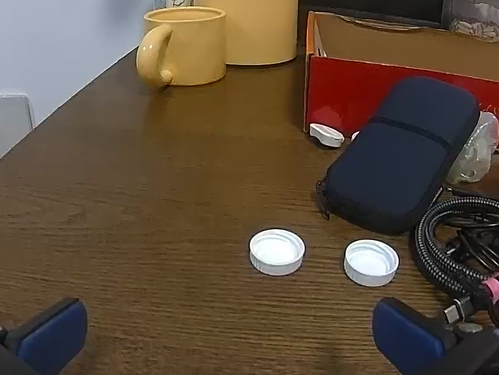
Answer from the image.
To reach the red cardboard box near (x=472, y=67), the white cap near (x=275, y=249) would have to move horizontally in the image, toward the right.
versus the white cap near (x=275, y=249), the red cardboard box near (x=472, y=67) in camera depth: farther
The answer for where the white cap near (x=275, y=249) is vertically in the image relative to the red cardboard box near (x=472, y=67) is down.
